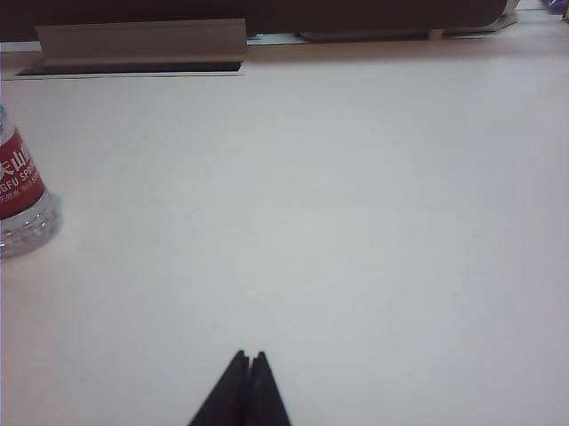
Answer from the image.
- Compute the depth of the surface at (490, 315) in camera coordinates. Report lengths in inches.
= 9.6
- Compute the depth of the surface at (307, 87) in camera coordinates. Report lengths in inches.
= 21.8
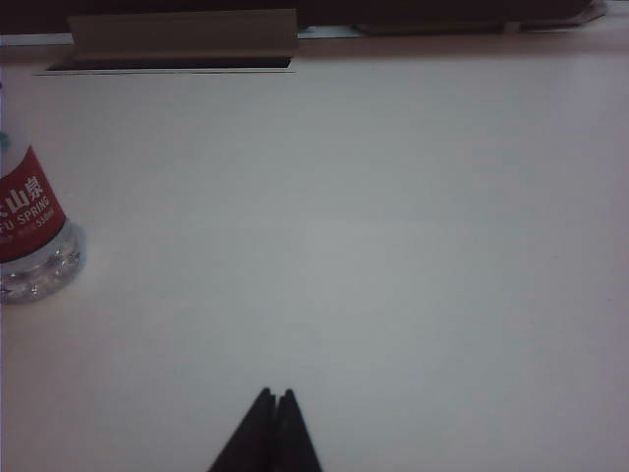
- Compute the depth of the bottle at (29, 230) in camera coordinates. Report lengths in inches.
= 10.5
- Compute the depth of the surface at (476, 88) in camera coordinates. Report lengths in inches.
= 20.6
